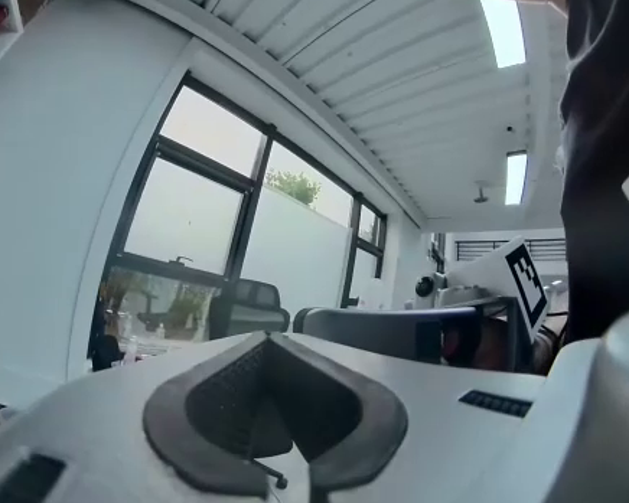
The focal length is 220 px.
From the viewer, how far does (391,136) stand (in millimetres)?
2261

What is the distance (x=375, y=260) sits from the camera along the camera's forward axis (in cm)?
367.0

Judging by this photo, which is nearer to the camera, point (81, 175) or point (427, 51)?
point (81, 175)

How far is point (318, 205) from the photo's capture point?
2.507m

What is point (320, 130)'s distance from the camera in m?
2.002

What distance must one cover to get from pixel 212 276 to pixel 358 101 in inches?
81.41

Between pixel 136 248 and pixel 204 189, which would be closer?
pixel 136 248

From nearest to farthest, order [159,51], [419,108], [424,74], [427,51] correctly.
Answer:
[159,51] < [427,51] < [424,74] < [419,108]

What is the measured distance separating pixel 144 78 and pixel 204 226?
1.114 m

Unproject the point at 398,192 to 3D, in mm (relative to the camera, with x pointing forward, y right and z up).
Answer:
(3291, 1326, 884)

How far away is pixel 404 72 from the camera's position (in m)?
1.432

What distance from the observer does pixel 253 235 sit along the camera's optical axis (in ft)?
6.010

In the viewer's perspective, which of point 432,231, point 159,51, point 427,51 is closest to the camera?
point 159,51

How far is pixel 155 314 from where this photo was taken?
1.228 metres

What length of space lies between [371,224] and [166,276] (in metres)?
3.059

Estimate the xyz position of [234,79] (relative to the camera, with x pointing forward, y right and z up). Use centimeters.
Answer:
(132.0, -57.6, 135.8)

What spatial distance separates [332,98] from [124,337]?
2.648 metres

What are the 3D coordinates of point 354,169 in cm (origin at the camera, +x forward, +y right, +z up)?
(252.0, 49.8, 97.0)

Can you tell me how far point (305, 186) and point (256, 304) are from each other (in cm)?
145.7

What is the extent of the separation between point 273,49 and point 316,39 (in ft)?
1.229

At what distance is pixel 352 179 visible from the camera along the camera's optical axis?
2.781 meters

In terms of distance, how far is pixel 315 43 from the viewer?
4.118ft

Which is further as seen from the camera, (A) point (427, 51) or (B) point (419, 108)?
(B) point (419, 108)
